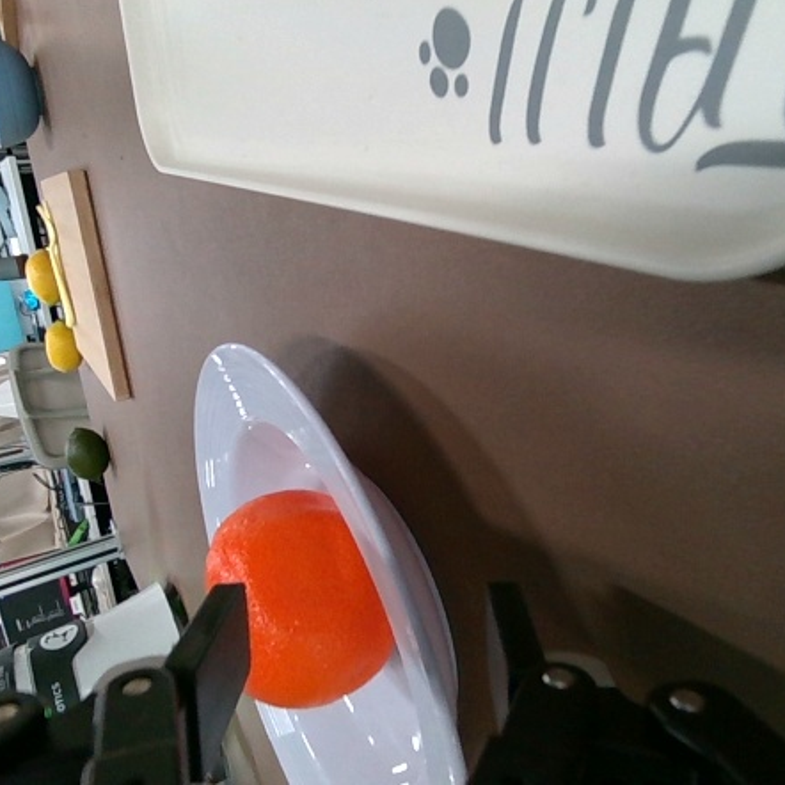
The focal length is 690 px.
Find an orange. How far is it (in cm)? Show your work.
Location: (322, 638)
Opposite edges: (260, 498), (333, 700)
Size in pixels = sqrt((333 - 260)^2 + (700 - 498)^2) = 215 px
Real size: about 6.9 cm
Depth = focal length * real size / size in pixels = 690 * 6.9 / 215 = 22.1 cm
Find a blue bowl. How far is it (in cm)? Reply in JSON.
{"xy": [9, 82], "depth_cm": 82.0}
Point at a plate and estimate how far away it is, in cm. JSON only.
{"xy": [261, 439], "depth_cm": 27.1}
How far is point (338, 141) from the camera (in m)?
0.21
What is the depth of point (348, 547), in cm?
21.4
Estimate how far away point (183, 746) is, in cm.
9.3
